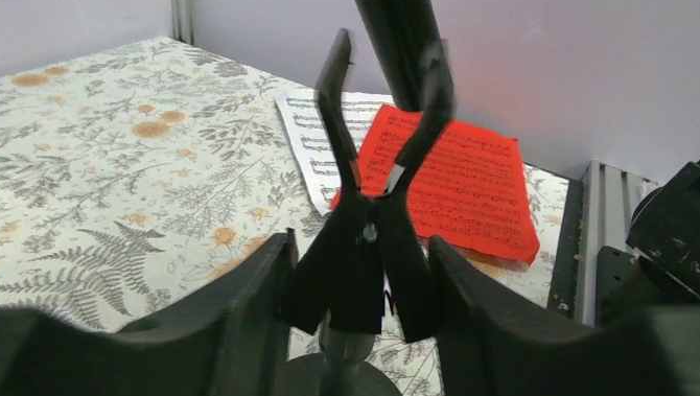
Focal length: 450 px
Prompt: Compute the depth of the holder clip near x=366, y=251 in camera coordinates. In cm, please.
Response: 12.1 centimetres

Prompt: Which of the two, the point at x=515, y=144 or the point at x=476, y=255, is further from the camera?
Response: The point at x=515, y=144

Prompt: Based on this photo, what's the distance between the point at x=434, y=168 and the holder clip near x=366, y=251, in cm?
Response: 44.2 centimetres

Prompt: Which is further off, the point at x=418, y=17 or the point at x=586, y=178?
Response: The point at x=586, y=178

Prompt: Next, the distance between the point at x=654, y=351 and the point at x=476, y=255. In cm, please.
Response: 41.1 centimetres

